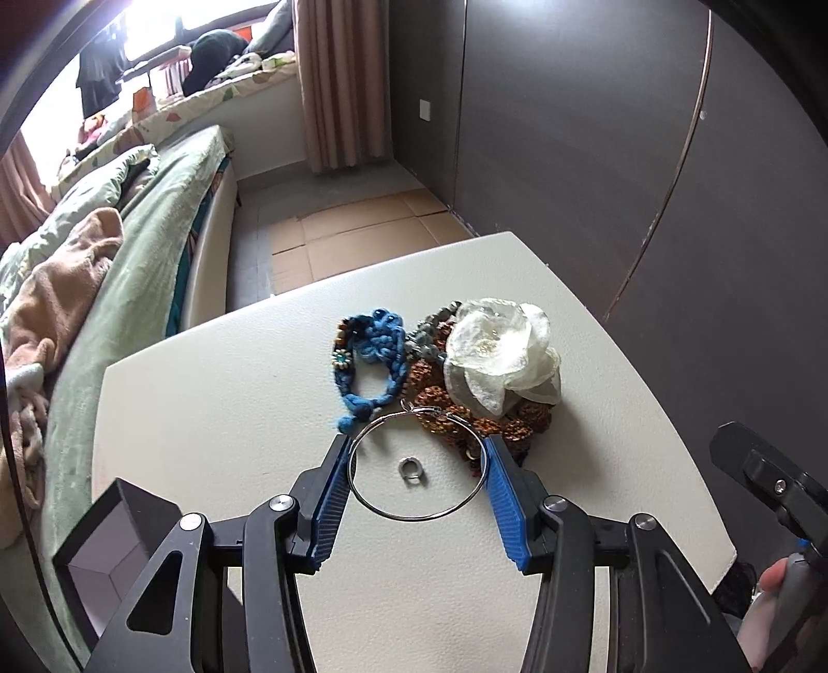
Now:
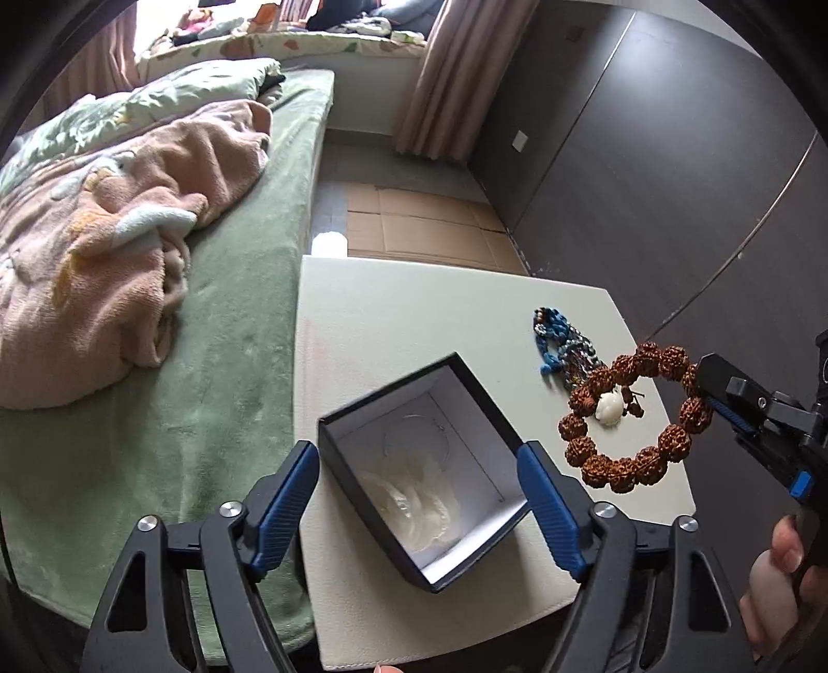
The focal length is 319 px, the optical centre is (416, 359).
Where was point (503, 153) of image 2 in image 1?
[416, 129]
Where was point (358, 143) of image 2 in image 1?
[277, 180]
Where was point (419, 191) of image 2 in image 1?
[344, 204]
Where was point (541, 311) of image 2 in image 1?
[344, 326]
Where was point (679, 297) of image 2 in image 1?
[651, 203]
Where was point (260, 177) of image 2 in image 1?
[97, 289]
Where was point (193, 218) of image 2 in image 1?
[37, 368]
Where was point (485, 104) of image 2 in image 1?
[381, 89]
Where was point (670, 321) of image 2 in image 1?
[651, 237]
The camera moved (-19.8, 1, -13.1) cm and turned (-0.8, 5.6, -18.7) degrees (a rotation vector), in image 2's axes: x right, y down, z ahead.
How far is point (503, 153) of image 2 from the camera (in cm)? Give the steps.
In image 1: (416, 129)
Lens distortion: too large to triangulate
Depth ≈ 123.6 cm
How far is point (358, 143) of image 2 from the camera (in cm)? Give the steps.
In image 1: (277, 180)
Lens distortion: too large to triangulate
Depth ≈ 139.4 cm
